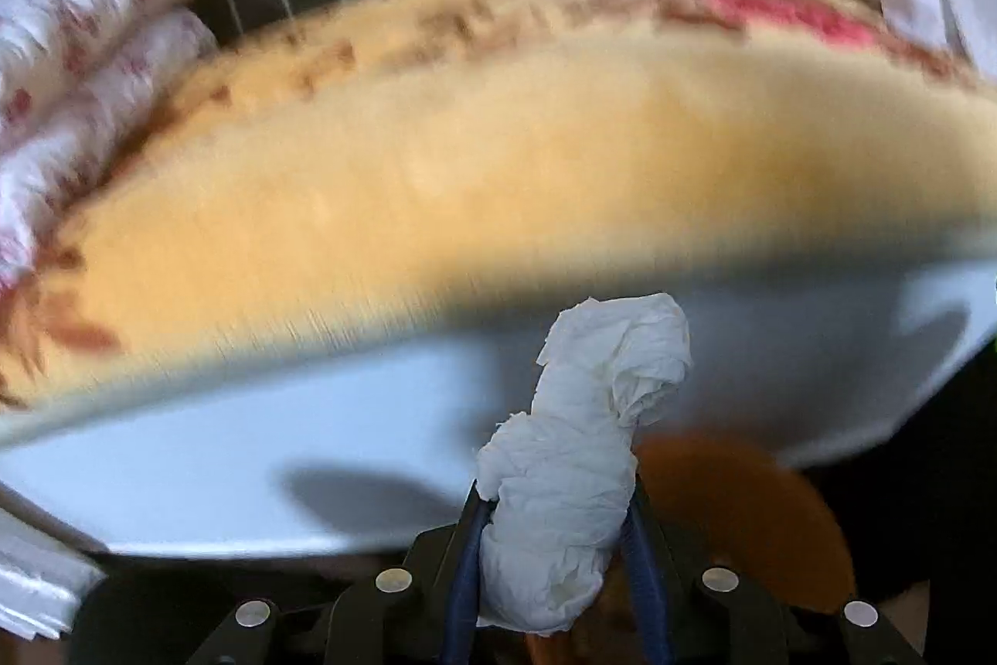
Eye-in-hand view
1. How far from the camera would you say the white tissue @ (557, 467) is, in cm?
9.9 cm
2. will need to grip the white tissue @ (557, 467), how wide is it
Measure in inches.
1.3 in
